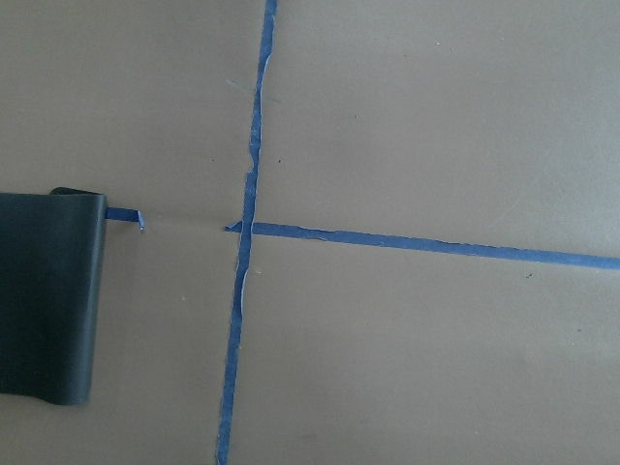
The flat black mat @ (44, 295) appears at a camera distance of 14 inches.
The surface at (557, 260) appears at a camera distance of 15 inches.
The Euclidean distance from the surface at (287, 268) to the flat black mat @ (44, 295) measures 8 inches.
Seen from the camera, the surface at (294, 441) lies at a depth of 15 inches.
